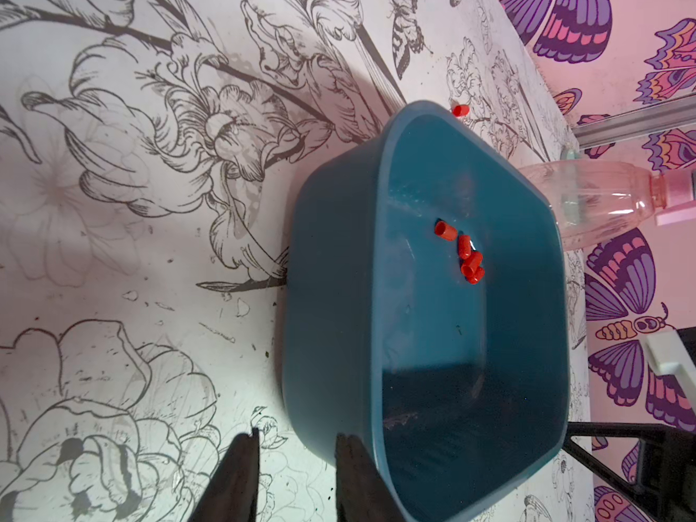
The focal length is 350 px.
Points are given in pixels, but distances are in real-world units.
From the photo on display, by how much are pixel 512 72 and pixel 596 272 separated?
41.9cm

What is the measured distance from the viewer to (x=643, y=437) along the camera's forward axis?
0.323 meters

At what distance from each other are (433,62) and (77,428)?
334 mm

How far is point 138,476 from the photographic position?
0.119 metres

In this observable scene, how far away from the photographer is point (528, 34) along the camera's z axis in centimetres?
52.7

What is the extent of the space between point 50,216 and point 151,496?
100 millimetres

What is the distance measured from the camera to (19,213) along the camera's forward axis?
0.097 m

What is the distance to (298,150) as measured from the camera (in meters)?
0.187

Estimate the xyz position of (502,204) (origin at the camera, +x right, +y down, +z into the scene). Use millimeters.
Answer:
(105, -37, 266)

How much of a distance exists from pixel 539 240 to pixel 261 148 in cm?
22.5

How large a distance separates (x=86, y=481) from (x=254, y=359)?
0.237 feet

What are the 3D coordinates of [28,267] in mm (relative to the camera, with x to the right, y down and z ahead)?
(-100, 2, 98)

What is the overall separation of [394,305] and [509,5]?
45.0cm

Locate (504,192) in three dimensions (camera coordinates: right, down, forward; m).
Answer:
(0.100, -0.042, 0.247)

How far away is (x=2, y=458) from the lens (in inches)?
3.60

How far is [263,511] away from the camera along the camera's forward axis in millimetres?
158

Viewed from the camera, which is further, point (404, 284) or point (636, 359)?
point (636, 359)

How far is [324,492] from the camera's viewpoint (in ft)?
0.616

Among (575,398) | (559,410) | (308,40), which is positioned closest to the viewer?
(308,40)

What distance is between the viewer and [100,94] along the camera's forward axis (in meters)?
0.116

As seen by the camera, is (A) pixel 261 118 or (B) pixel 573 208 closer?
(A) pixel 261 118

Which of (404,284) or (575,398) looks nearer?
(404,284)

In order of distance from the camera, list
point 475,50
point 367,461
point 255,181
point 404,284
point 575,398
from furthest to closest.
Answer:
point 575,398, point 475,50, point 404,284, point 255,181, point 367,461
